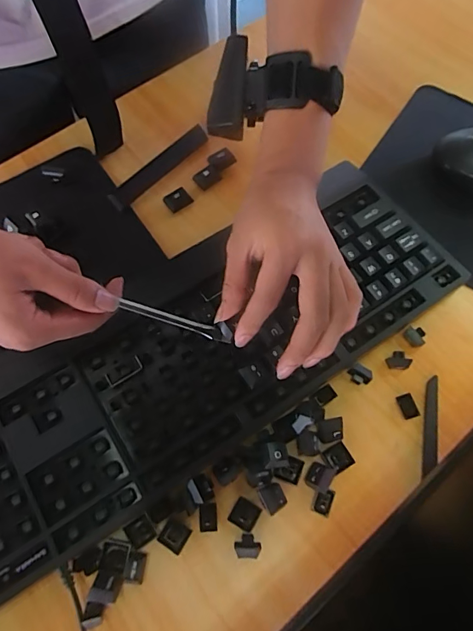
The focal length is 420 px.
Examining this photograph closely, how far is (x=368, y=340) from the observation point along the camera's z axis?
0.328 m

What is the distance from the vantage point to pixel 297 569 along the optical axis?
0.918 feet

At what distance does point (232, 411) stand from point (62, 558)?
140 millimetres

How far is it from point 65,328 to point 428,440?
0.267 metres

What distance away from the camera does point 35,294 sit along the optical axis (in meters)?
0.270

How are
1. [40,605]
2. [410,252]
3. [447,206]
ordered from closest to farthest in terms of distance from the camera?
[40,605] → [410,252] → [447,206]

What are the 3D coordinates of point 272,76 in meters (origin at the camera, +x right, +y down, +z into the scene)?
(0.026, -0.170, 0.302)

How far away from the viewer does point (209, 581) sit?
0.277m

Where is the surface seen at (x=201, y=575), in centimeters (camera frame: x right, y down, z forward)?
(-2.3, 17.1, 27.9)

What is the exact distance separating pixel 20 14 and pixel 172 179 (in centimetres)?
17.2

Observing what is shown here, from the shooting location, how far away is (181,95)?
442 mm

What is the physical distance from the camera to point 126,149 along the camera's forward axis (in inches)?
16.23

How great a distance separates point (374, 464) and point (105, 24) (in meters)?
0.421

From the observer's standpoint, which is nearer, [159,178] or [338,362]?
[338,362]

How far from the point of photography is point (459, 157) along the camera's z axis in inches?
15.39

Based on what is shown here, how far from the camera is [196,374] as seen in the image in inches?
12.54

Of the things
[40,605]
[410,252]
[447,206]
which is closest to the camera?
[40,605]

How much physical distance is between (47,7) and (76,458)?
0.326 meters

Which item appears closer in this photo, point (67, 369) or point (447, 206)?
point (67, 369)

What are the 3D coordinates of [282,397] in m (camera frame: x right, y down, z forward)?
(0.034, 0.061, 0.313)

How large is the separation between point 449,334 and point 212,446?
209 millimetres

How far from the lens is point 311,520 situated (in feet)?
0.953

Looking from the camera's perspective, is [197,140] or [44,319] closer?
[44,319]
